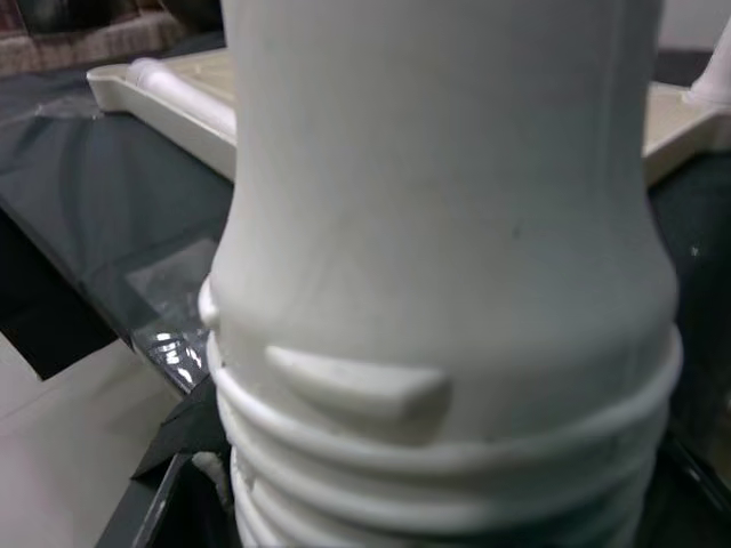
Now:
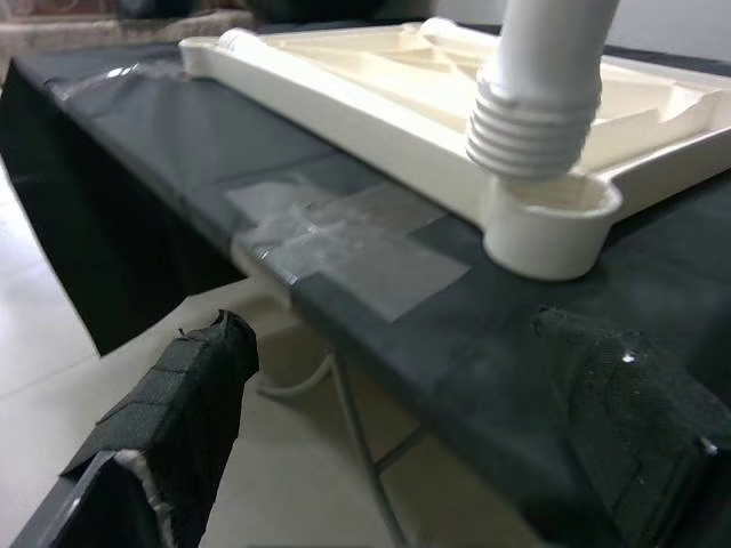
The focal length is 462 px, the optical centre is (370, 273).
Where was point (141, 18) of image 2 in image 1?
[54, 32]
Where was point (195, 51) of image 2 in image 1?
[104, 85]
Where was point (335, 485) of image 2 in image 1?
hidden
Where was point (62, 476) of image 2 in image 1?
on the gripper
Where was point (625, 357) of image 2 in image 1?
on the gripper
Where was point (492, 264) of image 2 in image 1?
hidden
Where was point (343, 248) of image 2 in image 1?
hidden
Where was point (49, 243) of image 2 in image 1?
out of view
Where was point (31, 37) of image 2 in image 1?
out of view
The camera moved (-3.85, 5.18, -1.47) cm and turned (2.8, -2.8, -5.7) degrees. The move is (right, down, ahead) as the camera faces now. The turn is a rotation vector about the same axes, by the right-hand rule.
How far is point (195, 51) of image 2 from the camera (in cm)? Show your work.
Match in image 1: (104, 85)
Lens distortion: small
Corrected for the turn = (104, 85) rotated by (-2.8, 2.8, 5.7) degrees = (156, 92)
Parallax in y = 92 - 51 = 41 px
Pixels from centre = 92 - 273 = -181 px
Depth = (focal length · move down - pixels from centre · move ahead) / parallax = (462 · 5.18 - (-181) · (-1.47)) / 41 = (2393.16 - 266.07) / 41 = 2127.09 / 41 = 51.9 cm
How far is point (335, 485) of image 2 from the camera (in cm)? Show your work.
Match in image 1: hidden, so can't triangulate
Depth by eye ≈ 83.5 cm
